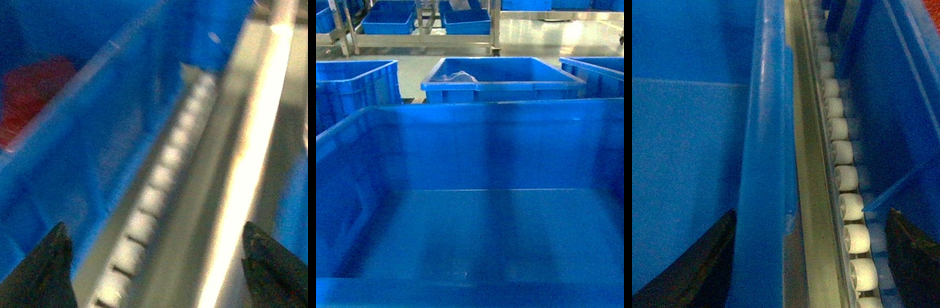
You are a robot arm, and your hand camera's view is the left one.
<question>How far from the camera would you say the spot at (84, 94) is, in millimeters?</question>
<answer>218</answer>
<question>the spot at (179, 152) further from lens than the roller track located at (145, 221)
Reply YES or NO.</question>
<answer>YES</answer>
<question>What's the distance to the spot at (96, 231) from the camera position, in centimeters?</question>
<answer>32.0</answer>
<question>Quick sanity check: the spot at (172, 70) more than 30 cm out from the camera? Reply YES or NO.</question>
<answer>YES</answer>
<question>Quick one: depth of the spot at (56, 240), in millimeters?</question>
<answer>85</answer>
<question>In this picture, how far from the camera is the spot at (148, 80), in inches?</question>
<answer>14.2</answer>
